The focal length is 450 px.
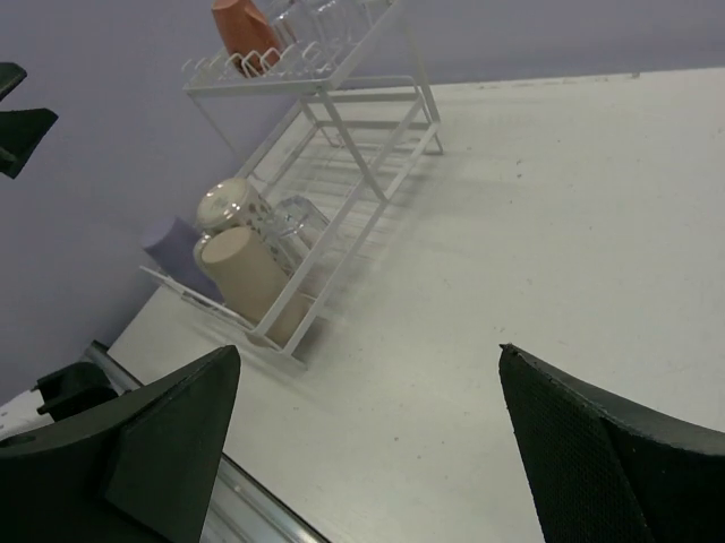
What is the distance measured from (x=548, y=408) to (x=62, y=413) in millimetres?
545

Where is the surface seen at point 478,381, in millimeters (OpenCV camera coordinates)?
(108, 105, 451)

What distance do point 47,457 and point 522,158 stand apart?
0.624m

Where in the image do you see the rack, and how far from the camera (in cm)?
(374, 170), 55.8 cm

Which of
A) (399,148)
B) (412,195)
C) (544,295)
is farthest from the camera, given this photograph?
(399,148)

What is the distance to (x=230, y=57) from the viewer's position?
60.4 centimetres

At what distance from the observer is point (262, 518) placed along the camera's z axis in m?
0.461

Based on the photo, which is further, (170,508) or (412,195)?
(412,195)

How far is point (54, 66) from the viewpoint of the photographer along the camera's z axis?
2.199 feet

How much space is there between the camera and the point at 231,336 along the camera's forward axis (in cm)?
65.4

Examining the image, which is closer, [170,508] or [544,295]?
[170,508]

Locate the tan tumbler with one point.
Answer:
(252, 275)

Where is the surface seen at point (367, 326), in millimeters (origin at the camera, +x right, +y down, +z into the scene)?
(-5, 59, 555)

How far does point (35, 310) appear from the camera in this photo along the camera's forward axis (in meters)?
0.723

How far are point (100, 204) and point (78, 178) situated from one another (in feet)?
0.172

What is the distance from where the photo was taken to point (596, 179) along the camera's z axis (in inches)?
20.80

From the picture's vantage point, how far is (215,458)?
12.5 cm

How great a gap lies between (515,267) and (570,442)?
0.434m

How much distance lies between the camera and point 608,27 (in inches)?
24.71
